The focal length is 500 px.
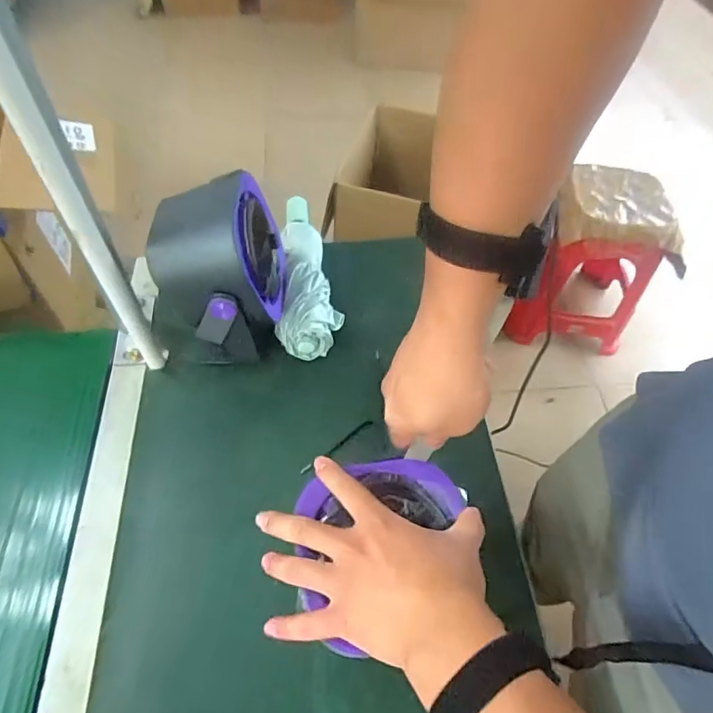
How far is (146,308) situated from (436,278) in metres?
0.50

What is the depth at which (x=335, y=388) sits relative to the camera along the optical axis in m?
0.62

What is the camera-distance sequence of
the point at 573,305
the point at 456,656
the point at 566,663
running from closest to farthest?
the point at 456,656
the point at 566,663
the point at 573,305

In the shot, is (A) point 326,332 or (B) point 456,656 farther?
(A) point 326,332

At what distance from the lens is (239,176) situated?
1.754 feet

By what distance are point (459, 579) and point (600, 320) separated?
1516 millimetres

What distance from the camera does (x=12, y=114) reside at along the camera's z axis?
340 mm

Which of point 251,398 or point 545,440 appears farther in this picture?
point 545,440

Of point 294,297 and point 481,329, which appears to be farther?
point 294,297

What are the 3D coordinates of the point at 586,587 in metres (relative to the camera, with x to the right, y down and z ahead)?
(0.266, 0.267, 0.578)

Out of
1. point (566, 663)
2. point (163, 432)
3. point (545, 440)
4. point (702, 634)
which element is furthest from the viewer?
point (545, 440)

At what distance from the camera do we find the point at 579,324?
1.63m

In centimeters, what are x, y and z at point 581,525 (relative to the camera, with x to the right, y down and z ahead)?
(27.4, 20.6, 60.9)

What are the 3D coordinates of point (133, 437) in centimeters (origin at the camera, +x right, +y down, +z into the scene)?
(-25.4, 9.2, 56.8)

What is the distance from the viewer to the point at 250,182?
0.54m

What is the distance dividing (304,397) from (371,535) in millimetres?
282

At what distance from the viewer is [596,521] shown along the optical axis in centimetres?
54.5

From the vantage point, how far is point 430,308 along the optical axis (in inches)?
11.67

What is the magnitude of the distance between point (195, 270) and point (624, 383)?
1.60m

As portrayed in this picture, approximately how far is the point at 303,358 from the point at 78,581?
321 millimetres

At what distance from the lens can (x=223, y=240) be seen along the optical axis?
1.705 ft

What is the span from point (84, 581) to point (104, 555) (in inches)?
1.12

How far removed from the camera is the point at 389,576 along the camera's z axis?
32.2 cm
